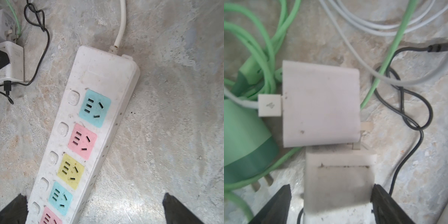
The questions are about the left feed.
Seen from the camera, the white power strip at (95,75) lies at a depth of 17.8 centimeters.
From where the picture was taken, the spot at pixel (180,93) is about 17.8 centimeters away.
From the spot at pixel (47,124) to the white plug at (13,59) it is 12.3 centimeters.
The distance between the camera and the white plug at (13,59) comes out to 24.0 centimeters.
The range from the camera to the spot at pixel (162,180) is 18.1 centimeters.
